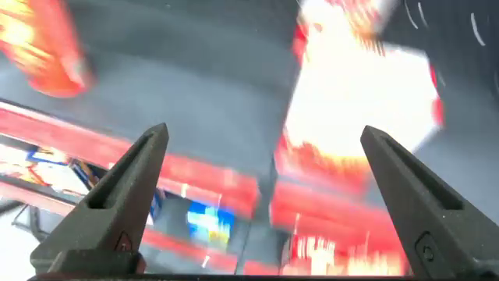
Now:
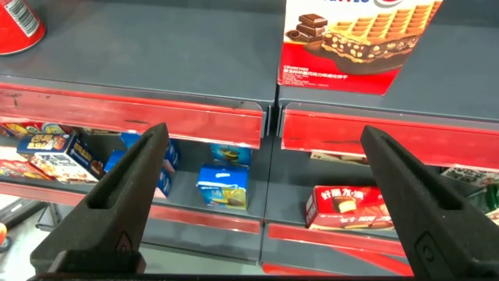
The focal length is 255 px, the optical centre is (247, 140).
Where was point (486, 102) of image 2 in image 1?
hidden
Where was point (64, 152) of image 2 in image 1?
[67, 166]
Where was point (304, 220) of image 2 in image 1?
[278, 262]
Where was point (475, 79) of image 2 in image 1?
hidden
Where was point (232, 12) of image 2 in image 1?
[245, 85]
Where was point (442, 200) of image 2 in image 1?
on the gripper
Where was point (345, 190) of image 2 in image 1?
[319, 240]
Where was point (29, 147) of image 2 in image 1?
[34, 156]
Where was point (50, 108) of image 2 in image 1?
[79, 147]
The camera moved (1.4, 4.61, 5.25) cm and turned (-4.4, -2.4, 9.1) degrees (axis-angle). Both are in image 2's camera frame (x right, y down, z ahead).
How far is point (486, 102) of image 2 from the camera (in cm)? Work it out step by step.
Match in image 1: hidden, so can't triangulate
Estimated depth ≈ 21.1 cm
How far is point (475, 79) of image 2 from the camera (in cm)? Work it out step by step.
Match in image 1: hidden, so can't triangulate
Estimated depth ≈ 22.5 cm
